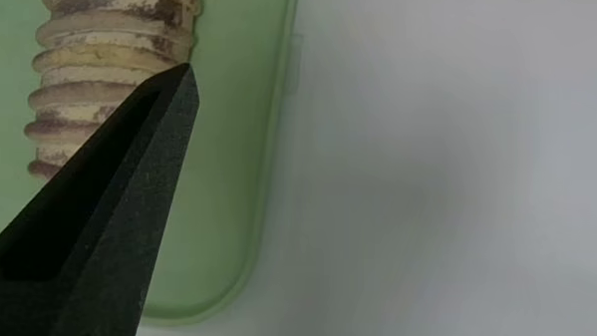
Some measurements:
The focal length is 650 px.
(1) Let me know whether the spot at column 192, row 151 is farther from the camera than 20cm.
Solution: Yes.
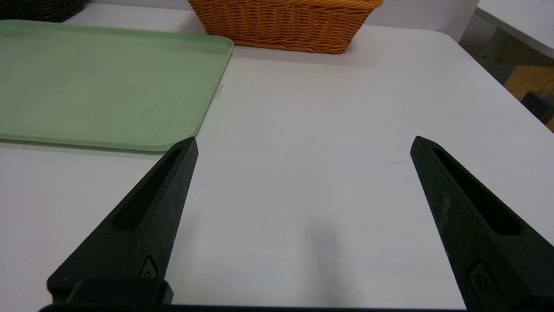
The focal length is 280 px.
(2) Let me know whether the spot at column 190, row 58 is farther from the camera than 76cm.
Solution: No.
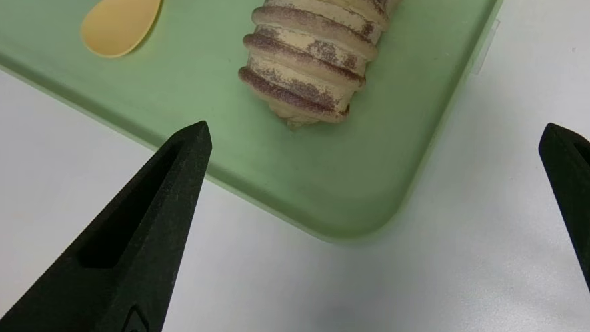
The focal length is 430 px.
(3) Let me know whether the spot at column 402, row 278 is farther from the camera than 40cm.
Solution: No.
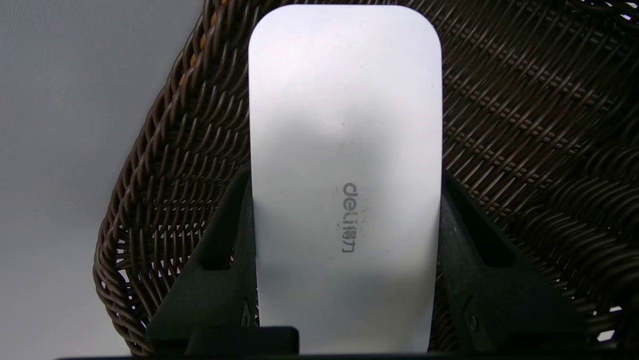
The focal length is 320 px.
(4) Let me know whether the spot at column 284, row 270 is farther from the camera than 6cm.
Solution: Yes.
